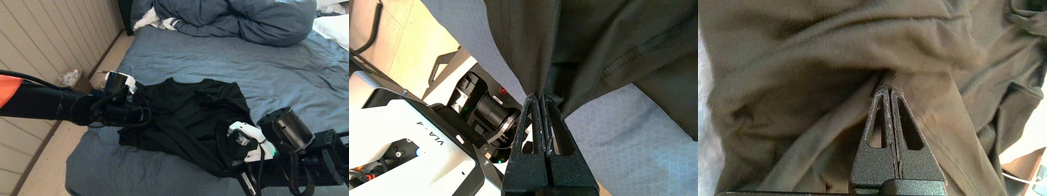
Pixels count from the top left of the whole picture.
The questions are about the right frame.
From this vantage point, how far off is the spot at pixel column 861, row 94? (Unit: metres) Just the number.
0.13
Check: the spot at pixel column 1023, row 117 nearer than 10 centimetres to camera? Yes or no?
no
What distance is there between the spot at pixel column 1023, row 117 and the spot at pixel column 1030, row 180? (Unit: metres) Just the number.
0.95
